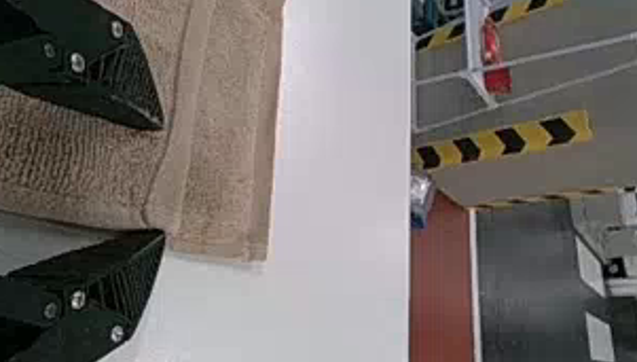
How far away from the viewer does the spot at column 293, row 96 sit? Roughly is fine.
about 30 cm
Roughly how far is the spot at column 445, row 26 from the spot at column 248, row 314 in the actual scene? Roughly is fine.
about 235 cm
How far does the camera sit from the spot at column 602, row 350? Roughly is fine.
about 596 cm
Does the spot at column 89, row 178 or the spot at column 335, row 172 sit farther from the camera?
the spot at column 335, row 172
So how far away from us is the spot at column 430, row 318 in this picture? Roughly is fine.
about 223 cm
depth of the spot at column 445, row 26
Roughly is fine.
about 232 cm
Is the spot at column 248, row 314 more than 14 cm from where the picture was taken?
yes
